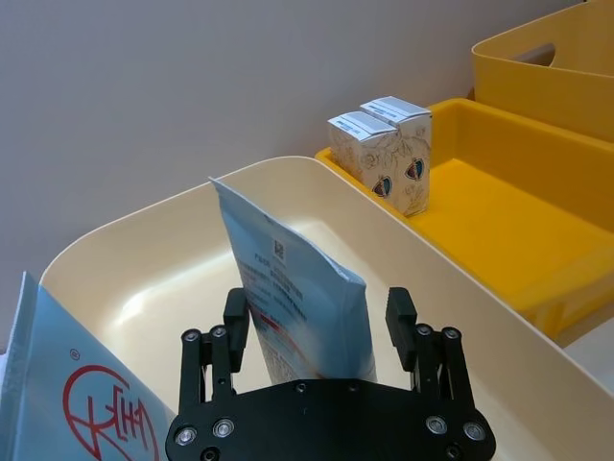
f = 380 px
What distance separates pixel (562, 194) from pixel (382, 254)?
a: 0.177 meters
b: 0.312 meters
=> a
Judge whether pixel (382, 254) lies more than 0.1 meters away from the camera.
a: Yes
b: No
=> a
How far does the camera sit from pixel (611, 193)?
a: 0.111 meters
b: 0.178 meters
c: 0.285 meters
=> c
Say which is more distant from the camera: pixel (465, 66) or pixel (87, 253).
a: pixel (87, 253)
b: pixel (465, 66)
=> b
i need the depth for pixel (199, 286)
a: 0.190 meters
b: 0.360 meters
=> b
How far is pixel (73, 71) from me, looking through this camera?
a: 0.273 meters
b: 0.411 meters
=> a
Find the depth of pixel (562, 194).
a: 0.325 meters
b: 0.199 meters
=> a
